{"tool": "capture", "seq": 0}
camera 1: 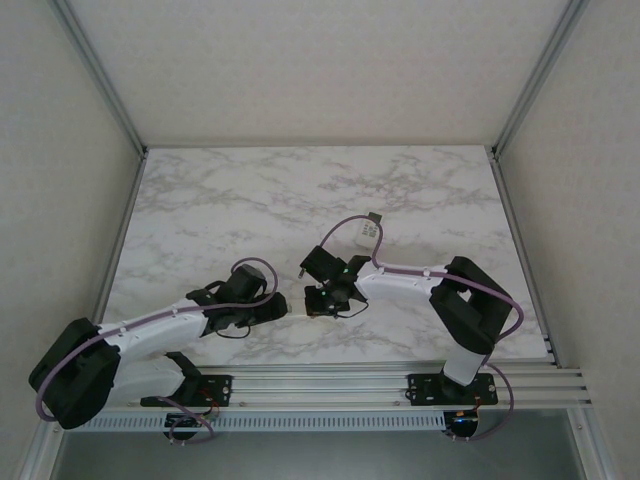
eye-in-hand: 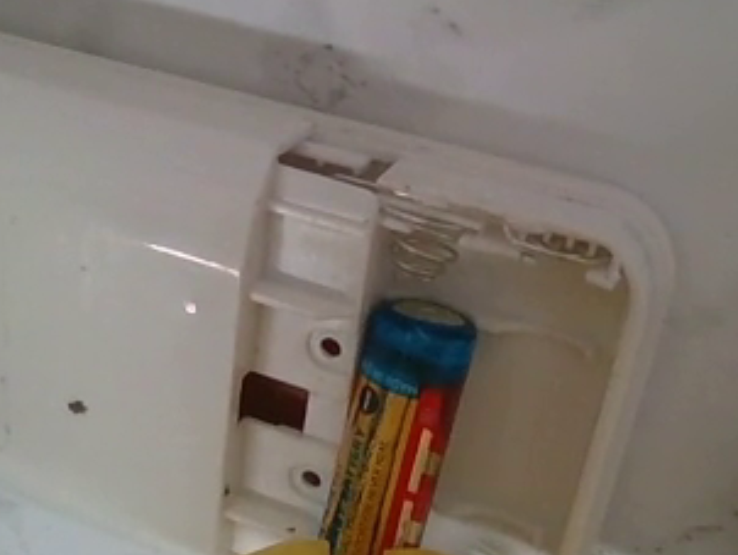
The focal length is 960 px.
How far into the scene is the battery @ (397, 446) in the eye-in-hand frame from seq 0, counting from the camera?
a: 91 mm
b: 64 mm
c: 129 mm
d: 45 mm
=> a: 91 mm
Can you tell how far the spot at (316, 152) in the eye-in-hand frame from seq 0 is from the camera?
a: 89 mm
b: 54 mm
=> a: 89 mm
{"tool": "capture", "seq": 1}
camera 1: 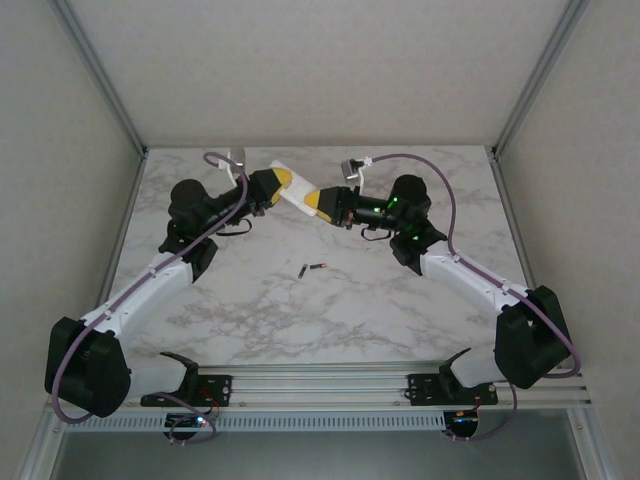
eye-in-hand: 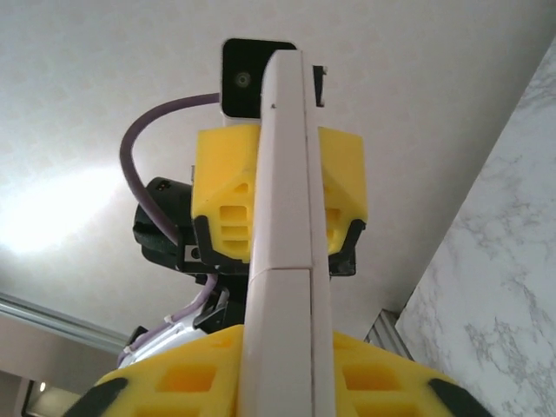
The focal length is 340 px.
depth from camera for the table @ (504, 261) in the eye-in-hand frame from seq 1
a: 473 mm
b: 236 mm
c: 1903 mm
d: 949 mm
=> a: 473 mm
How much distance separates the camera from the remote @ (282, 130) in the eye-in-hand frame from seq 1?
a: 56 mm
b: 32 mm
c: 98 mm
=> c: 98 mm
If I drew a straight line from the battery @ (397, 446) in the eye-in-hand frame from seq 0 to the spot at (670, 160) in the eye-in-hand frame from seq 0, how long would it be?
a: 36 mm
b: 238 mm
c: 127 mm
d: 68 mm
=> a: 36 mm
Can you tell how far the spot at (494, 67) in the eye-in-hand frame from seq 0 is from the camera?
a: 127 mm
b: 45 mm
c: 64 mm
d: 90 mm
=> d: 90 mm
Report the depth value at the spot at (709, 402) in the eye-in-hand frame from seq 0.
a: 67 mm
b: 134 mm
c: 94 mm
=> c: 94 mm
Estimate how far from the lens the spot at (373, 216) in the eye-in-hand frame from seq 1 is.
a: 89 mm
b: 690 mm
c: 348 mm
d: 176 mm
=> b: 690 mm
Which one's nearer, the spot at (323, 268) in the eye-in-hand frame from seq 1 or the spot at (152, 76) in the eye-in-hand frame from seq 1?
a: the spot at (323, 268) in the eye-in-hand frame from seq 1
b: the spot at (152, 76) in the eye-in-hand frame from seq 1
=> a: the spot at (323, 268) in the eye-in-hand frame from seq 1
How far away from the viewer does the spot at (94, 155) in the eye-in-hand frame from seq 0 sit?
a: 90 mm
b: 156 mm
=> a: 90 mm
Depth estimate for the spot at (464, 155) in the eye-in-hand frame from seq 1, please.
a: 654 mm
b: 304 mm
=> a: 654 mm
